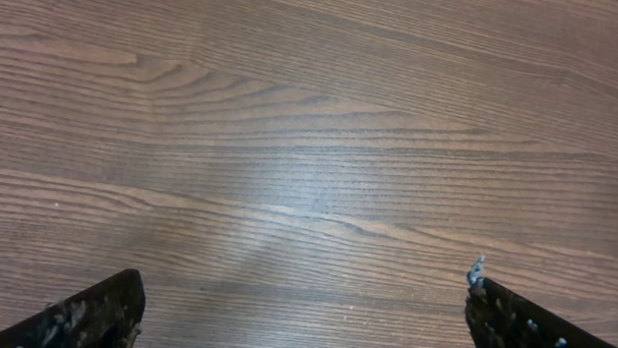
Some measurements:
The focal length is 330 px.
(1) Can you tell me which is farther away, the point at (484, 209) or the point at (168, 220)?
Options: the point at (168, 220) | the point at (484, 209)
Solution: the point at (484, 209)
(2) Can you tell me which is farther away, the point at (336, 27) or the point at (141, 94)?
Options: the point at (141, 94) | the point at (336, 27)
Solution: the point at (336, 27)
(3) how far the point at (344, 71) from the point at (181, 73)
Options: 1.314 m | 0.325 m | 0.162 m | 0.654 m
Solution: 0.162 m
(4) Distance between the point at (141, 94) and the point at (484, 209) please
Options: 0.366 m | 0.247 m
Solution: 0.366 m
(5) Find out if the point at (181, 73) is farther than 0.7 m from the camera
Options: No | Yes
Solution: No
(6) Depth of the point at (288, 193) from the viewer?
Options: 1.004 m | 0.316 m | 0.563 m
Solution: 0.316 m
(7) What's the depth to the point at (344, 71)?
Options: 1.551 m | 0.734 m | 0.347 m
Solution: 0.347 m
